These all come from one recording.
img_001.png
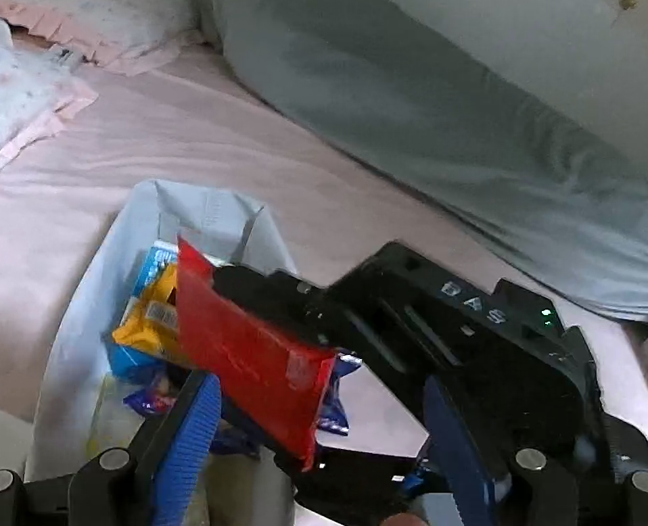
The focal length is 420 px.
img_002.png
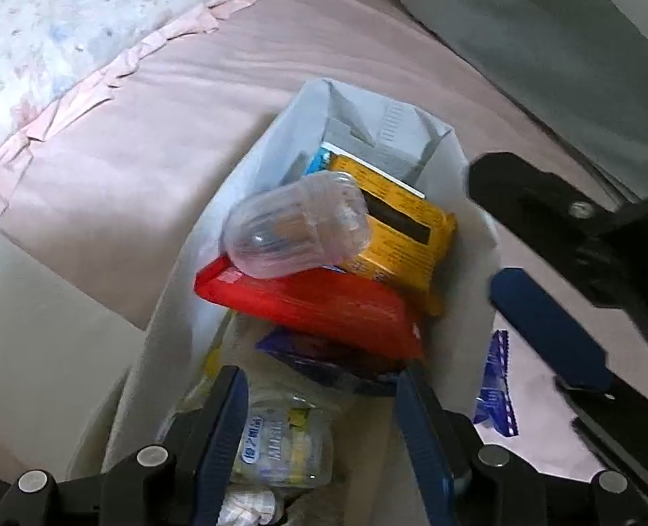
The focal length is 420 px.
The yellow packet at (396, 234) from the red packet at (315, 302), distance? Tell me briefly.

It's about 2.7 in.

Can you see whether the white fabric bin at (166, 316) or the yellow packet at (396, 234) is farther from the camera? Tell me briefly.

The yellow packet is the farther one.

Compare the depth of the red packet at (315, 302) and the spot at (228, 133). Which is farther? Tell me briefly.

It's the spot at (228, 133).

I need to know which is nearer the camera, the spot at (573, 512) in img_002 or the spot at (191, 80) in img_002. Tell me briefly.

The spot at (573, 512) in img_002.

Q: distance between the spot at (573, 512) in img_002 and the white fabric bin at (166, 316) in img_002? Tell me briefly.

5.8 in

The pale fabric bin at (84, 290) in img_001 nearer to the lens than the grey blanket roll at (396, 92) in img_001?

yes

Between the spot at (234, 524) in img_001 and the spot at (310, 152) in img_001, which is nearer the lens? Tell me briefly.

That would be the spot at (234, 524) in img_001.

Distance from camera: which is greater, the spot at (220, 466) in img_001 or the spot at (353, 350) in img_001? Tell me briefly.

The spot at (220, 466) in img_001 is farther.

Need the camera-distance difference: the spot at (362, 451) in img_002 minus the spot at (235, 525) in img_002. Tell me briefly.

Around 3.1 in deeper.

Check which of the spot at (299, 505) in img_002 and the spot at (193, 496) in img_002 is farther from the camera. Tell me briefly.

The spot at (299, 505) in img_002 is more distant.

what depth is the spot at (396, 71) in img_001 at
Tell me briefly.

Depth: 25.8 in.

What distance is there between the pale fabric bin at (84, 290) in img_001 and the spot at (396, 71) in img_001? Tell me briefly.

24.2 in

